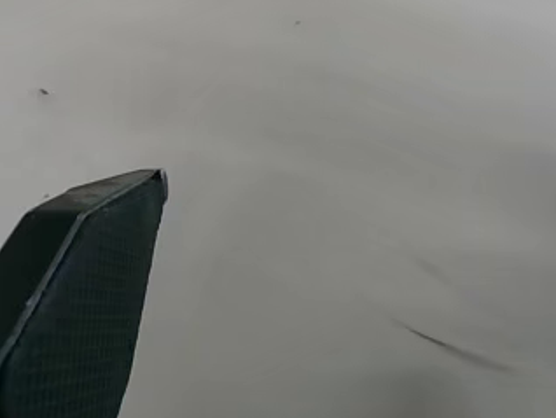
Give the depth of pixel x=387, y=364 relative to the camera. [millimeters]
about 123 mm
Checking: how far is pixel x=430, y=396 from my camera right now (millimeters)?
about 119 mm
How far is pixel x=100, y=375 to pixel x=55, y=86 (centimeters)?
about 11.0 cm
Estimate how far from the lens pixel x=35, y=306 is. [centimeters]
about 6.7 cm
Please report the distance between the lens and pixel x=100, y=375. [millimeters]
about 79 mm
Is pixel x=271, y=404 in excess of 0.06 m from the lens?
yes
